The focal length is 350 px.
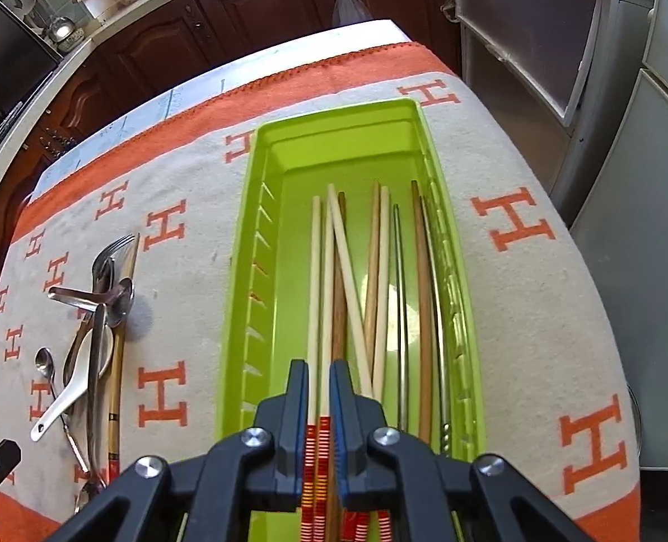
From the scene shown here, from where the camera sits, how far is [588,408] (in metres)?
0.14

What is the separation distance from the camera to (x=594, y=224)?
544mm

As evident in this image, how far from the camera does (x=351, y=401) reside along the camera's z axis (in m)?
0.10

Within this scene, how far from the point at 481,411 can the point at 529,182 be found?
177 mm

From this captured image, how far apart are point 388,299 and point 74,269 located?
0.32 metres

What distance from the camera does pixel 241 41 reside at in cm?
83.1

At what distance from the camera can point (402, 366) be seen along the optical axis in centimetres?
17.6

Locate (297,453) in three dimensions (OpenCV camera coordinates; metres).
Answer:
(-0.008, 0.044, 0.073)

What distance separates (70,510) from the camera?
0.550 ft

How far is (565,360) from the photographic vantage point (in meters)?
0.16

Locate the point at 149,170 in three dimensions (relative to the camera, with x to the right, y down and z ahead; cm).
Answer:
(-20.2, -11.3, 32.6)

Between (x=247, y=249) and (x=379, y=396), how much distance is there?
11.0cm

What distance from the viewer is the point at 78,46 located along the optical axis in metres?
0.67

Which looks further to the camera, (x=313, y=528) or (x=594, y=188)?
(x=594, y=188)

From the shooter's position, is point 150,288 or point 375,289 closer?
point 375,289

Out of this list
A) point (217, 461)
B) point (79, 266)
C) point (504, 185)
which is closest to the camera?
point (217, 461)

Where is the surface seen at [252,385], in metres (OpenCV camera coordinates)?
(-0.043, 0.061, 0.171)

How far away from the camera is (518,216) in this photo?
205 millimetres

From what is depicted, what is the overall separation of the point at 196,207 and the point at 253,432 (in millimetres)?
242

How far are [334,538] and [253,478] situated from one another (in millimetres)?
116

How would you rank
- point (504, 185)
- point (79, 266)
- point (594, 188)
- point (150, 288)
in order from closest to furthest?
1. point (504, 185)
2. point (150, 288)
3. point (79, 266)
4. point (594, 188)

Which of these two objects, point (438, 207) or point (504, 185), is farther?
point (504, 185)

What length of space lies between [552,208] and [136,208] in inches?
14.64
